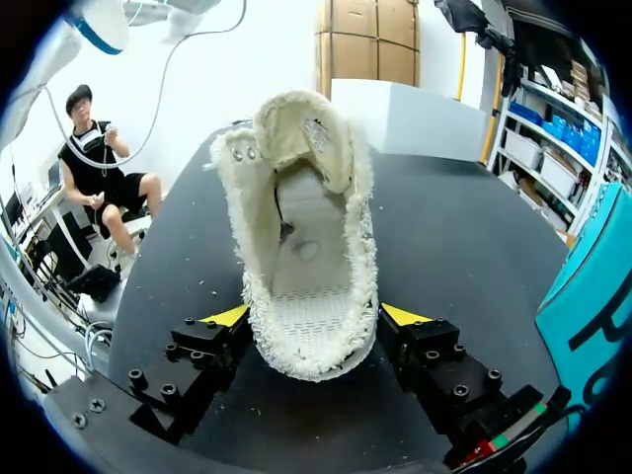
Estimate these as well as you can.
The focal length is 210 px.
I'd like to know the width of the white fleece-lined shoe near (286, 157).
7.3 cm
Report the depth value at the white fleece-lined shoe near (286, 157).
14.4 cm
